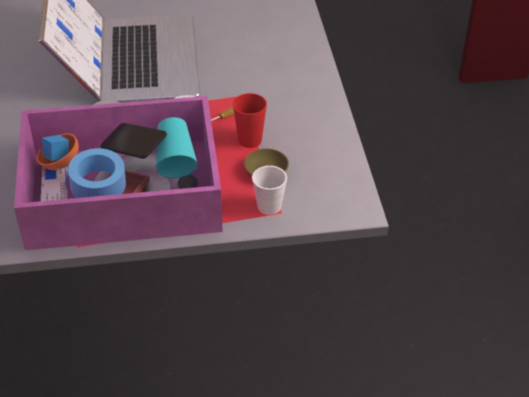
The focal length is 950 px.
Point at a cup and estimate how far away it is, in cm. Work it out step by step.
Pixel: (175, 150)
Edge pixels: (176, 118), (176, 177)
Apparent size = 177 − 118 = 59 px
Actual size ≈ 12.2 cm
Depth = focal length × actual size ÷ apparent size = 950 × 12.2 ÷ 59 = 196.4 cm
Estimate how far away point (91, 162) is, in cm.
195.8
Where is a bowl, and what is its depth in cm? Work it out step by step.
Pixel: (265, 160)
Edge pixels: (244, 163), (287, 158)
Apparent size = √((287 − 244)² + (163 − 158)²) = 43 px
Actual size ≈ 9.4 cm
Depth = focal length × actual size ÷ apparent size = 950 × 9.4 ÷ 43 = 207.7 cm
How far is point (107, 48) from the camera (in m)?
2.394
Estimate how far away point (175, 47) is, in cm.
239.8
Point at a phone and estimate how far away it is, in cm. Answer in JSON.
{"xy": [134, 140], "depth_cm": 197.0}
